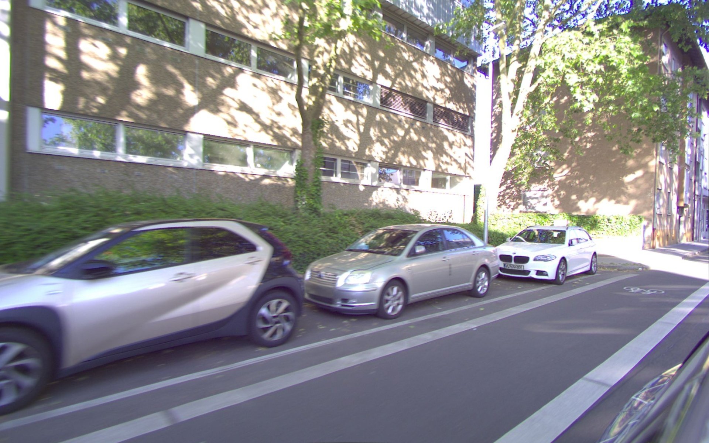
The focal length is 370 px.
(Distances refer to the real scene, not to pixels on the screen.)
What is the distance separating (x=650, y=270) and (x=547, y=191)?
1339 centimetres

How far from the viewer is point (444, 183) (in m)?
25.4

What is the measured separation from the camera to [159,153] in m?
15.5

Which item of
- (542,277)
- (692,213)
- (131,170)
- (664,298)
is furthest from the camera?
(692,213)

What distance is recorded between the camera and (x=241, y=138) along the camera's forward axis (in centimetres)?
1372

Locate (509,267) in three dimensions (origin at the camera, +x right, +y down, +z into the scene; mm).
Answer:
(4122, 1257, 9473)

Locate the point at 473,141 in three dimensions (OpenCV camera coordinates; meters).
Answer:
(8.03, -4.74, 23.81)

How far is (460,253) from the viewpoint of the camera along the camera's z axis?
7.01 metres

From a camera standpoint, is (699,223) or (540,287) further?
(699,223)

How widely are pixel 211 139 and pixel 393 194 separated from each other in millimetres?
9404

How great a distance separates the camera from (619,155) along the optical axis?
21.9 meters

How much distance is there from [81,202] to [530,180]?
2614 cm

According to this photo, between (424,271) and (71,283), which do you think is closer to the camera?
(71,283)

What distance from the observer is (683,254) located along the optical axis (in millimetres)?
17290

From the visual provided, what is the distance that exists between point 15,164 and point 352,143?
39.0ft

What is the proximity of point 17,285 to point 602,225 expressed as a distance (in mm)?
21535

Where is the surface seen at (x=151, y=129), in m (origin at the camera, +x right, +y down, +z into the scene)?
(-6.52, -2.77, 12.04)

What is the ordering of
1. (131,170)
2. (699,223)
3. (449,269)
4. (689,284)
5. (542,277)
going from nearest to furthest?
(449,269) → (542,277) → (689,284) → (131,170) → (699,223)

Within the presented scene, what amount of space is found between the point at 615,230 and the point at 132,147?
73.4 ft

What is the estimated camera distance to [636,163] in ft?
69.8

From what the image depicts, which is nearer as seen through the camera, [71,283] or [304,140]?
[71,283]

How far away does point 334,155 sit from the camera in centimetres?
1662

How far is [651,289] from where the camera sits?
8.72 m
